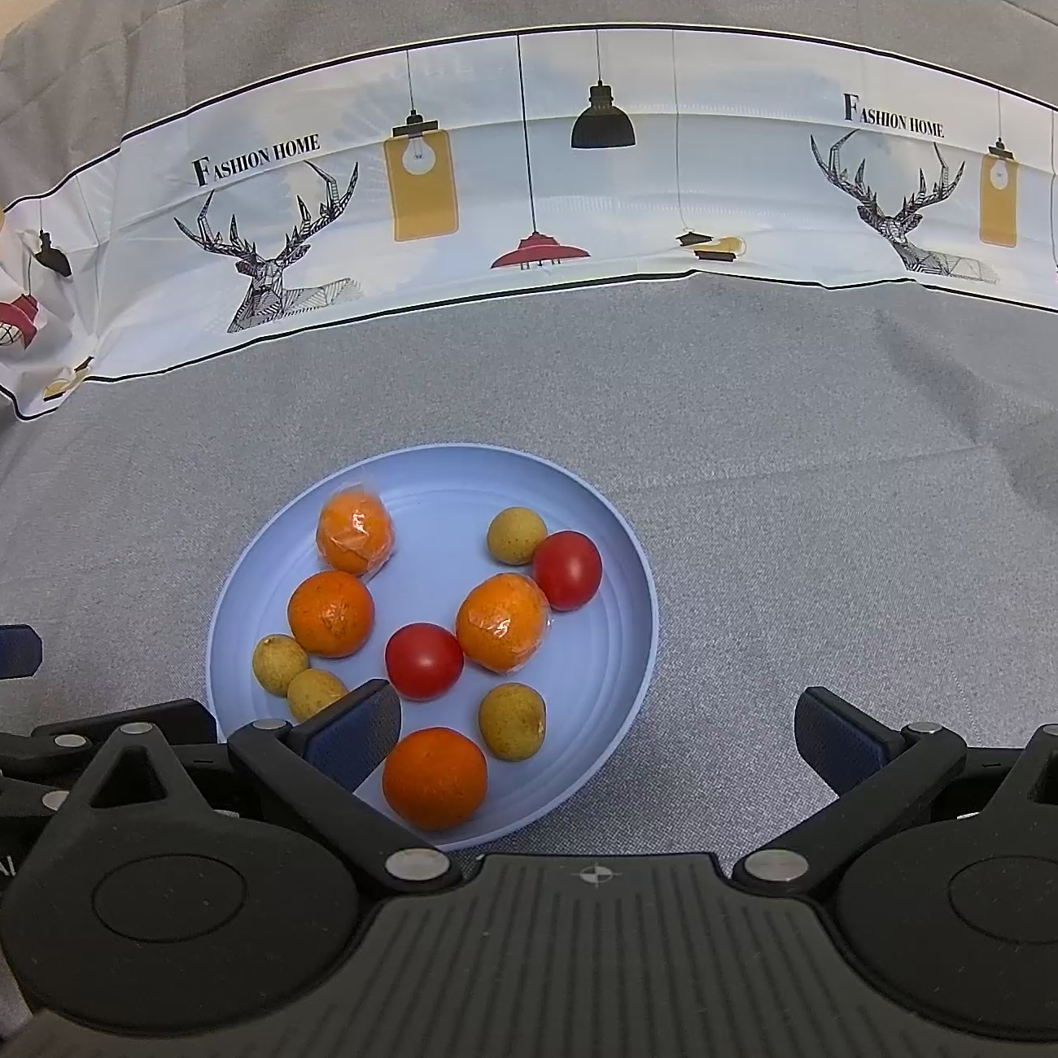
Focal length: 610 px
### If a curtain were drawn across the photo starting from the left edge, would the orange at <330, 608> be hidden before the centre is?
Yes

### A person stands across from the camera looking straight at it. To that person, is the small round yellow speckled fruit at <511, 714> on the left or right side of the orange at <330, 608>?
Left

